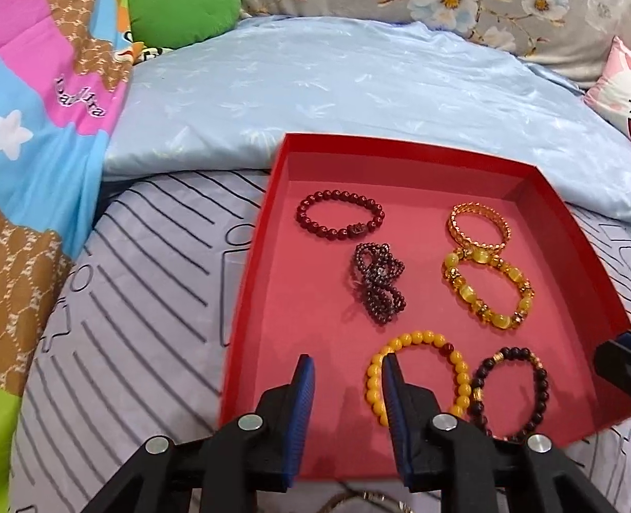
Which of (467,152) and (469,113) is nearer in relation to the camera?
(467,152)

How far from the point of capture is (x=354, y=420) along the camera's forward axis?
0.147 m

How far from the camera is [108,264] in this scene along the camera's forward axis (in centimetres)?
21.6

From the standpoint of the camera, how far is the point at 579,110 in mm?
553

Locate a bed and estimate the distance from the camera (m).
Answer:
(152, 274), 0.210 m

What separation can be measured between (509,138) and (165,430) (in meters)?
0.429

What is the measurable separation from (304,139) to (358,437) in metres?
0.221

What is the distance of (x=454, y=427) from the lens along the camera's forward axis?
0.067 meters

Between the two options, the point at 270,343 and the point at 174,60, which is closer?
the point at 270,343

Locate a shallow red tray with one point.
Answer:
(289, 316)

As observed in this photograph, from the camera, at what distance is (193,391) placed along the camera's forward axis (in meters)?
0.157

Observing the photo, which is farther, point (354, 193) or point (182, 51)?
point (182, 51)

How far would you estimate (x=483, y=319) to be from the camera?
18.6 centimetres

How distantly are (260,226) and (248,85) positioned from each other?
28.0 cm

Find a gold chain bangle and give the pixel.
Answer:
(478,229)

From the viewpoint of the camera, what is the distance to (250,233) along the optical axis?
0.782 ft

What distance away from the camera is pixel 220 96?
1.093ft

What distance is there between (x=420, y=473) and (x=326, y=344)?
120mm

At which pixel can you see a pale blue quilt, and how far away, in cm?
(372, 90), 36.3 cm

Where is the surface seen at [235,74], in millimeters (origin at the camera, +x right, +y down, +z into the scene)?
(-121, -264, 396)

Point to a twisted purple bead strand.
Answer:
(380,283)

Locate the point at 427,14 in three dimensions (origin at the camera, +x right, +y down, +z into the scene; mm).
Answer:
(319, -766, 722)

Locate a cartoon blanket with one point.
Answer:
[13, 152]
